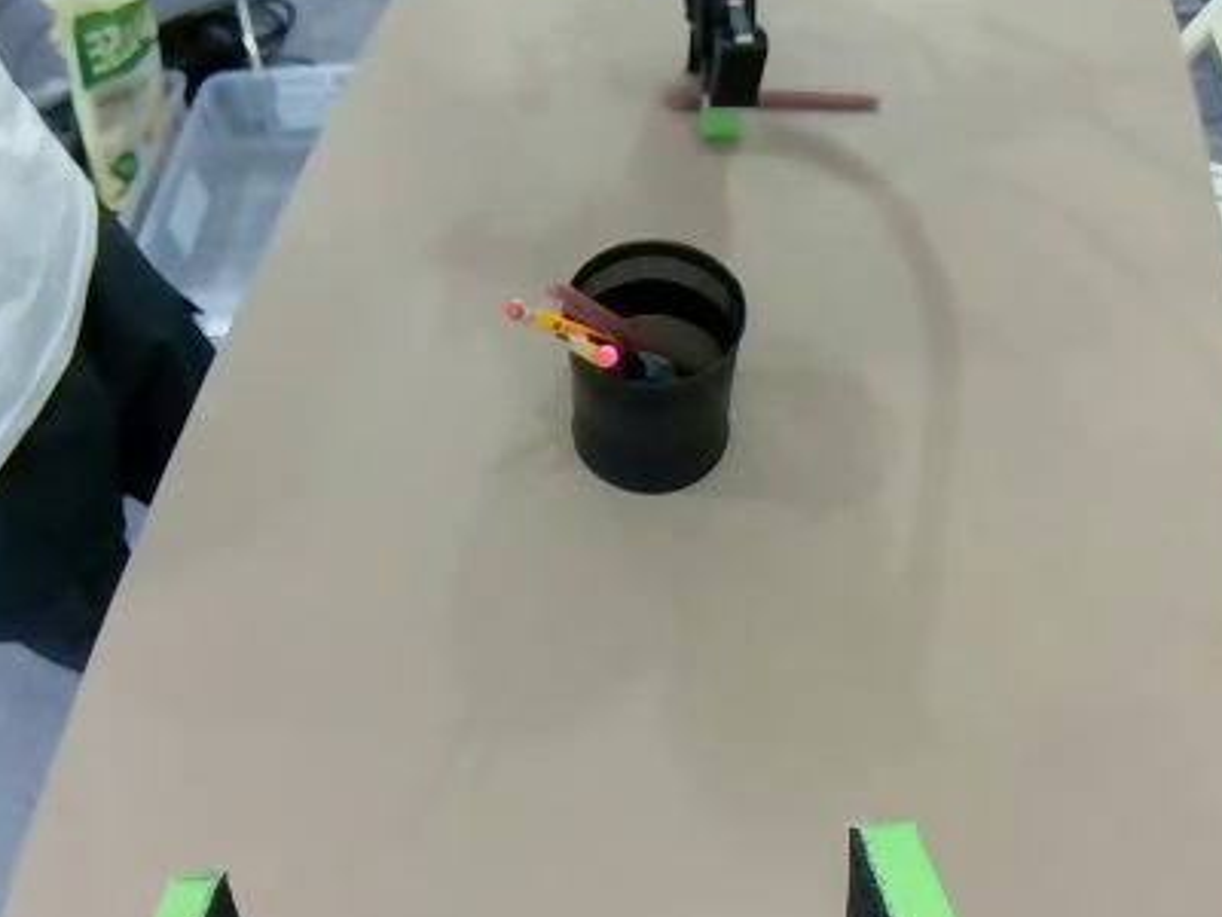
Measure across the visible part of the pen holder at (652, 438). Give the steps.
Real span ~ 12.3 cm
Opposite edges: (653, 493), (662, 243)
Apparent span = sqrt((662 - 653)**2 + (493 - 243)**2) = 250 px
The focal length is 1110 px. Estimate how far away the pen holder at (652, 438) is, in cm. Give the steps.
Distance from the camera = focal length * real span / apparent span = 1110 * 12.3 / 250 = 54.6 cm
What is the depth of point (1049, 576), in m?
0.521
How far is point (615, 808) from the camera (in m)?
0.493
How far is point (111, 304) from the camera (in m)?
0.838
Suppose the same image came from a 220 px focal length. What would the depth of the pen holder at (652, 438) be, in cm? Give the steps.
Distance from the camera = focal length * real span / apparent span = 220 * 12.3 / 250 = 10.8 cm
